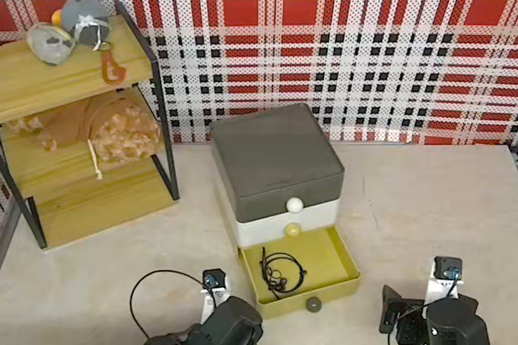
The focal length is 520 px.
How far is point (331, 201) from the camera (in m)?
0.944
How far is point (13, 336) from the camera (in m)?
0.938
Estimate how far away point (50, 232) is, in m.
1.077
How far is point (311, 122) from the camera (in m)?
1.002
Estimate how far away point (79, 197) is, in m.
1.136
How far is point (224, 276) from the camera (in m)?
0.812
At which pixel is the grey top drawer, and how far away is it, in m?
(275, 159), 0.926 m
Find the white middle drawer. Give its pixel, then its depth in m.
(265, 226), 0.929 m
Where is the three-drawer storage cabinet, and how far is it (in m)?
(282, 179), 0.894 m
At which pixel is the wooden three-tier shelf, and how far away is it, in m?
(75, 115), 0.913 m
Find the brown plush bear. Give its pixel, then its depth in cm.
(123, 125), 90.4 cm
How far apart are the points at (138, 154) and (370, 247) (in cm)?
50.0
